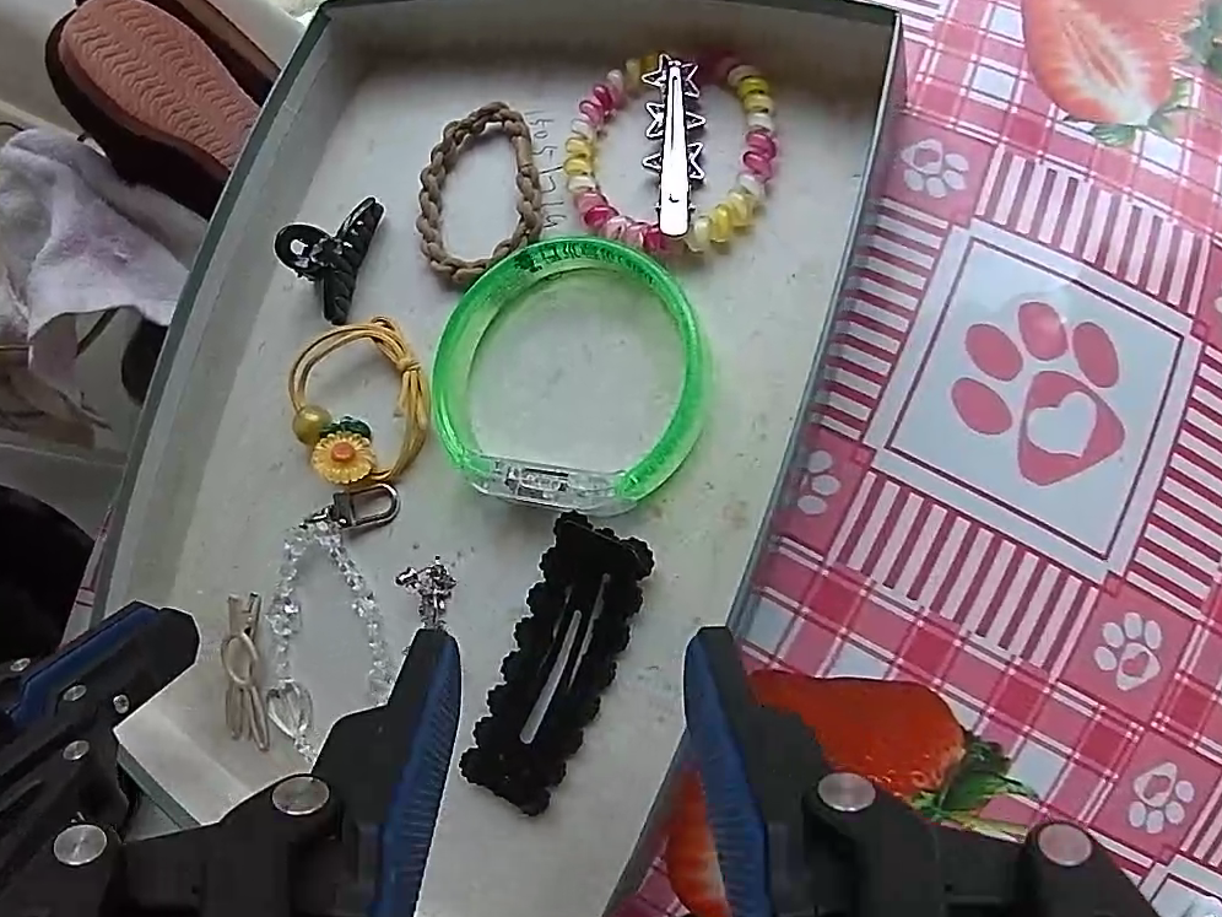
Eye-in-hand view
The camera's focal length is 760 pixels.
(1) Against the black hair clip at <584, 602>, is the pink checked strawberry-and-paw-print cloth at <1211, 530> positioned right or left in this shot?
Solution: right
(2) Does the width of the black hair clip exceed 1 cm? Answer yes or no.
Solution: yes
